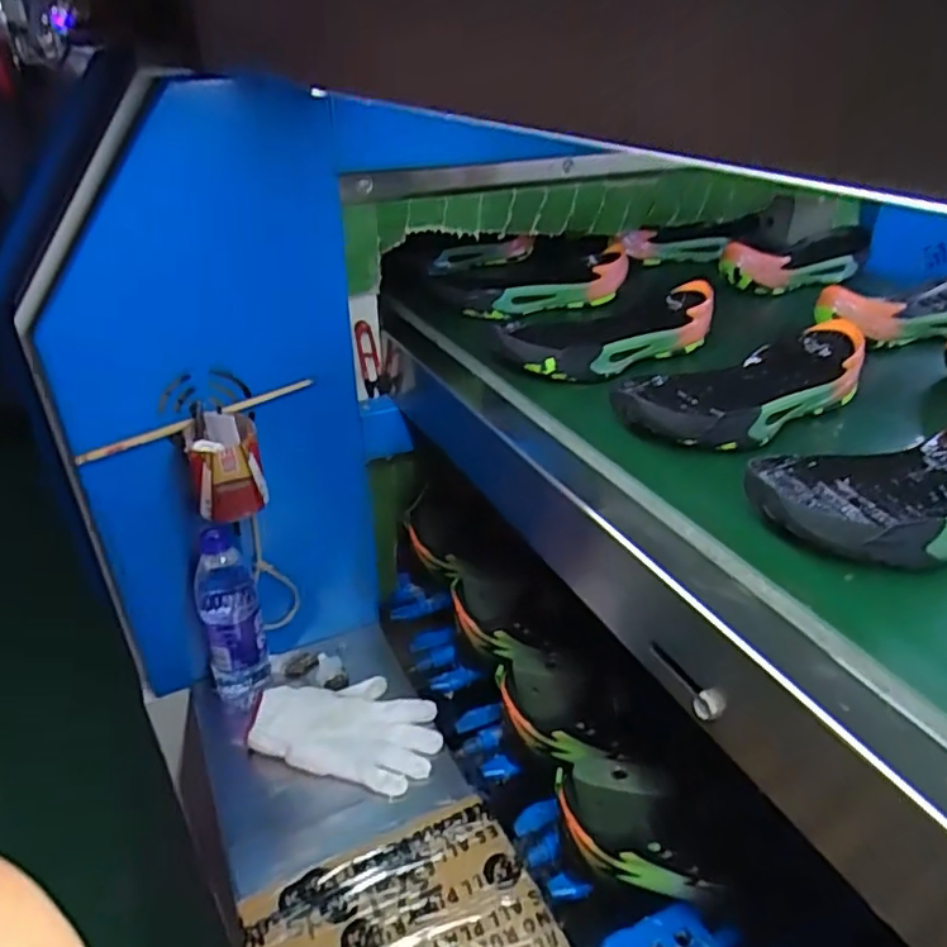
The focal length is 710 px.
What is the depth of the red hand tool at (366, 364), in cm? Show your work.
Opposite edges: (361, 319), (375, 397)
Real size parallel to the image plane ≈ 8.8 cm
Apparent size = √((375 − 361)² + (397 − 319)²) = 79 px
Distance from the camera = focal length × real size ÷ apparent size = 710 × 8.8 ÷ 79 = 79.1 cm
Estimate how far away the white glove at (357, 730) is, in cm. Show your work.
Opposite edges: (262, 696), (441, 749)
Real size parallel to the image plane ≈ 20.5 cm
Apparent size = √((441 − 262)² + (749 − 696)²) = 187 px
Distance from the camera = focal length × real size ÷ apparent size = 710 × 20.5 ÷ 187 = 77.8 cm
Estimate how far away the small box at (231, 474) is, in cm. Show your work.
Opposite edges: (212, 410), (234, 523)
Real size parallel to the image plane ≈ 11.3 cm
Apparent size = √((234 − 212)² + (523 − 410)²) = 115 px
Distance from the camera = focal length × real size ÷ apparent size = 710 × 11.3 ÷ 115 = 69.8 cm
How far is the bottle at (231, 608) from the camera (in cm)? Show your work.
Opposite edges: (207, 527), (249, 711)
Real size parallel to the image plane ≈ 20.9 cm
Apparent size = √((249 − 207)² + (711 − 527)²) = 189 px
Distance from the camera = focal length × real size ÷ apparent size = 710 × 20.9 ÷ 189 = 78.5 cm
